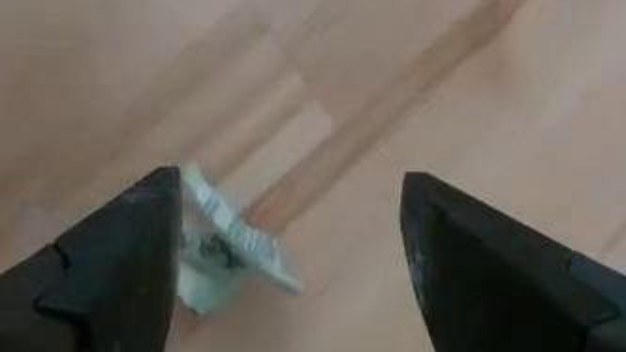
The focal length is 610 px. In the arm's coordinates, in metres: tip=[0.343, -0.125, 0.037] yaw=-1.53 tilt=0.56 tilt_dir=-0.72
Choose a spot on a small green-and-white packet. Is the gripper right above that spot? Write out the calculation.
Small green-and-white packet: pixel (226, 247)
Spot straight below the gripper: (215, 182)
Offset right in the picture ≈ 0.001 m
Offset up in the picture ≈ -0.015 m
Picture right, in the arm's axes = (cos(yaw), sin(yaw)) = (cos(-1.53), sin(-1.53)) = (0.041, -0.999)
Picture up, in the arm's axes = (-sin(yaw), cos(yaw)) = (0.999, 0.041)
Move = offset right * picture right + offset up * picture up = 0.001 * (0.041, -0.999) + (-0.015) * (0.999, 0.041) = (-0.015, -0.002) m
Target = tip + move = (0.343, -0.125) + (-0.015, -0.002) = (0.328, -0.127) m
Length of the move = sqrt((-0.015)^2 + (-0.002)^2) = 0.015 m
Lined up (within 0.02 m)? 0.015 < 0.02, so yes
